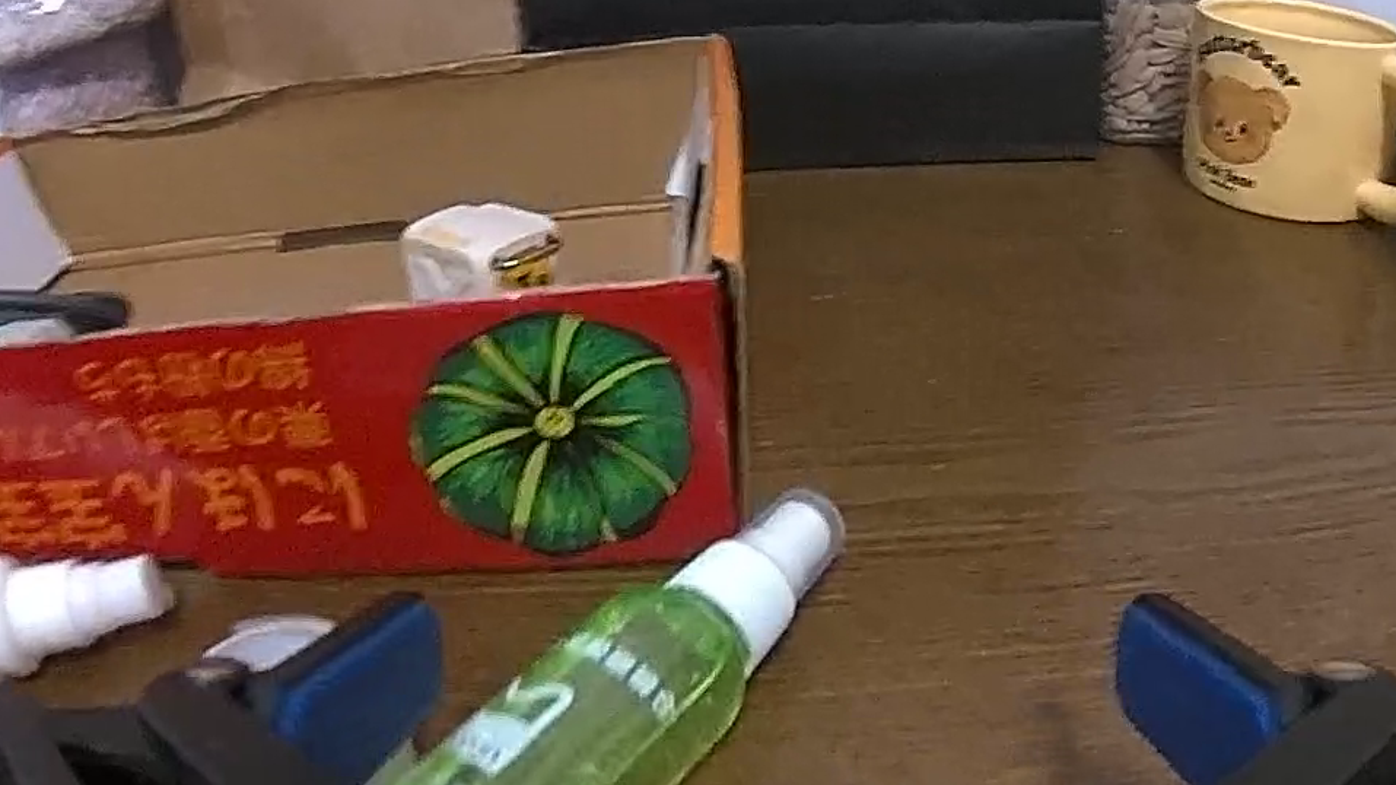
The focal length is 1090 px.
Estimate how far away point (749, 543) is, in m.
0.209
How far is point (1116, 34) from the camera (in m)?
0.464
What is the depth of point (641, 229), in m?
0.415
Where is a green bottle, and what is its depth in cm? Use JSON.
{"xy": [582, 746], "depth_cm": 15.8}
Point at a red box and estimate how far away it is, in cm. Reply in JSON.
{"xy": [274, 416], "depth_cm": 21.2}
